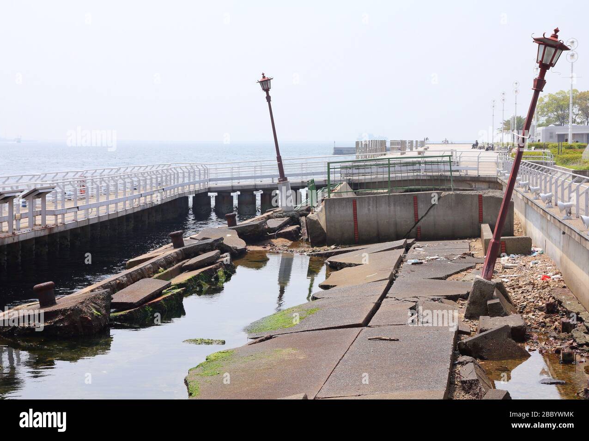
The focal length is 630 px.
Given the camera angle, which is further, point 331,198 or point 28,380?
point 331,198

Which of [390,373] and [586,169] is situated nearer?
[390,373]

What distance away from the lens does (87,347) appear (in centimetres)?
1082

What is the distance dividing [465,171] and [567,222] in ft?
70.7

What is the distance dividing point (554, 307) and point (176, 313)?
725 cm

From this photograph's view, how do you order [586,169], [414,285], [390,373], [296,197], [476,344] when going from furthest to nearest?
1. [296,197]
2. [586,169]
3. [414,285]
4. [476,344]
5. [390,373]

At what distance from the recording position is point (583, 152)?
1640 inches

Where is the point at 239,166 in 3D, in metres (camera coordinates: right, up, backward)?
(-3.41, 3.31, -38.73)

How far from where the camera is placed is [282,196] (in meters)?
25.7

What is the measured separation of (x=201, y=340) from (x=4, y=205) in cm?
1603

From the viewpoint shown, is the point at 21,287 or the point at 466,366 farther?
the point at 21,287

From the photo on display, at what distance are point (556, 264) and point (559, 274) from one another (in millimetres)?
726

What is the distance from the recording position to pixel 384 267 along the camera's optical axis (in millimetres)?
14368

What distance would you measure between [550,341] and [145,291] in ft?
26.1

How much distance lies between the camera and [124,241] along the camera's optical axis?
1019 inches

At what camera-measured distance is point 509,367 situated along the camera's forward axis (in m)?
8.55

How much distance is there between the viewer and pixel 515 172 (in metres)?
10.6

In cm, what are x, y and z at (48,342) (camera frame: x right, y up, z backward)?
(-432, -214, -1108)

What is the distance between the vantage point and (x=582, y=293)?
1101cm

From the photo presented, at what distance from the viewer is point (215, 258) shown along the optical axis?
55.5 feet

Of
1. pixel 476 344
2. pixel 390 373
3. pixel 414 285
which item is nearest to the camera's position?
pixel 390 373

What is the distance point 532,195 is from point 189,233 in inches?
658
